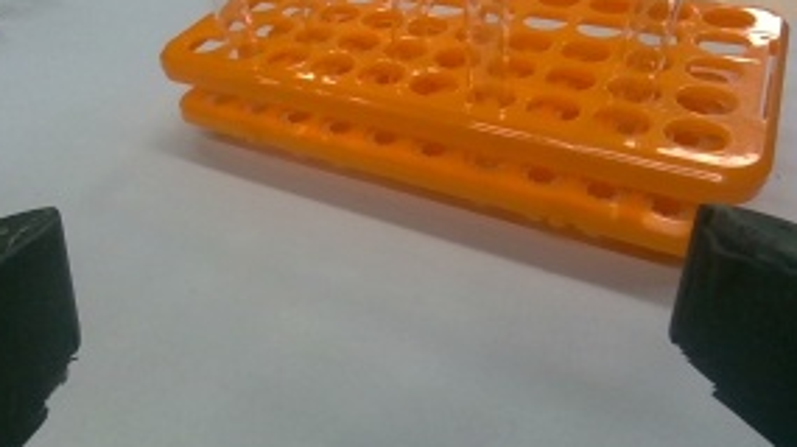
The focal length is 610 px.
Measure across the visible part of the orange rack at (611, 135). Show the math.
Physical span ~ 23.9 cm
Edge pixels: (163, 53), (772, 140)
Span in pixels = sqrt((772 - 163)**2 + (140 - 53)**2) = 615 px
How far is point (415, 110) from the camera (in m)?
0.225
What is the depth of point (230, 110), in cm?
28.3
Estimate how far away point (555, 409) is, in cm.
18.1
